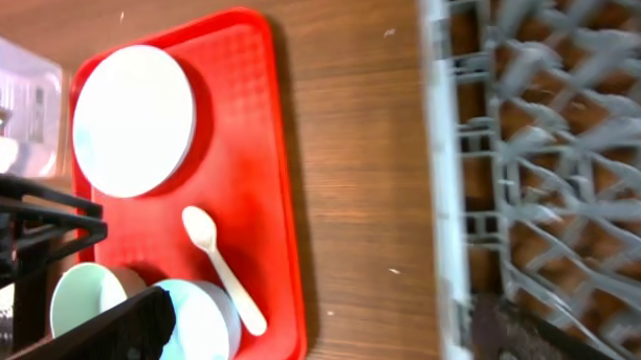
Input: Estimate the distance from the camera to the spot at pixel (403, 182). Tell me briefly.
Output: Looks like 0.328 meters.
Input: Find the distance between the spot at pixel (324, 165) and the spot at pixel (403, 182). Tell me briefly.
Output: Around 0.082 meters.
Input: The spot at pixel (383, 36) is less than 0.5 meters from camera, true? (Y/N)
Output: Y
